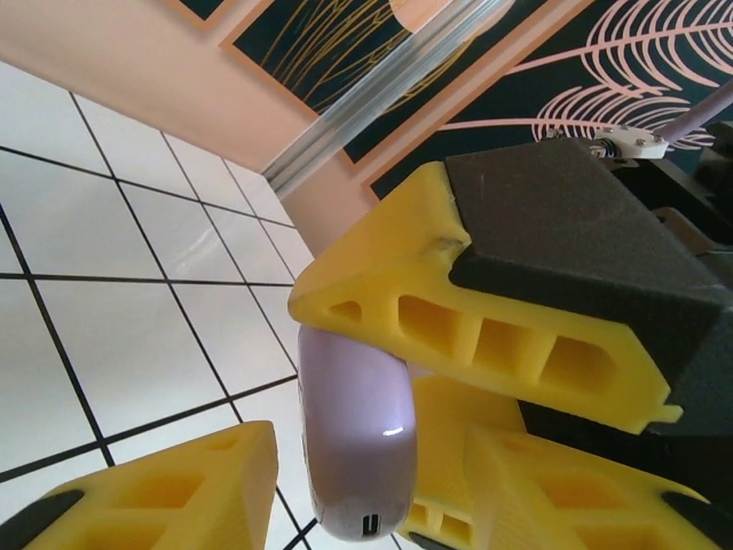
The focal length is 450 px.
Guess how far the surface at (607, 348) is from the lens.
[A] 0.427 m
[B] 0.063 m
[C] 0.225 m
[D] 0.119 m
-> B
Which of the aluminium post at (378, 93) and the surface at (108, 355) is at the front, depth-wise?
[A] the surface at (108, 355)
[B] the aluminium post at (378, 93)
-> A
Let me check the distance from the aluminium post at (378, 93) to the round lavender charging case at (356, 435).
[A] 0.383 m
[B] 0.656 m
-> B
